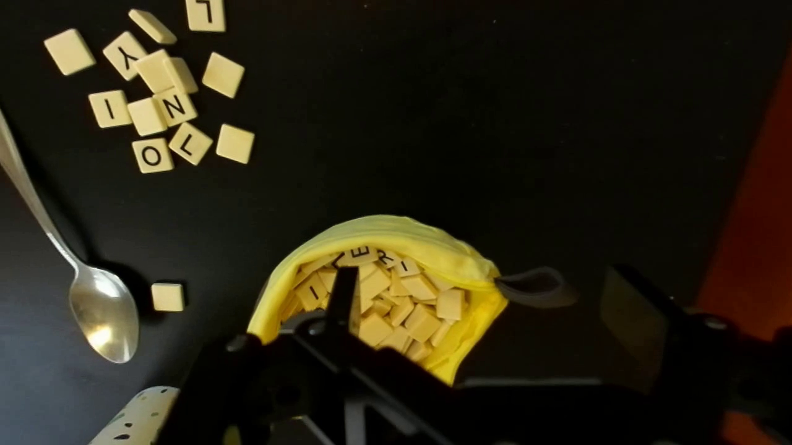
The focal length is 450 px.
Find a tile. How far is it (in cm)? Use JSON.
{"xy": [67, 47], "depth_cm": 24.6}
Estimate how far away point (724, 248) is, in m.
0.298
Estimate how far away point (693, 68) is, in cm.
26.2
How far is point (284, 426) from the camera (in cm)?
34.1
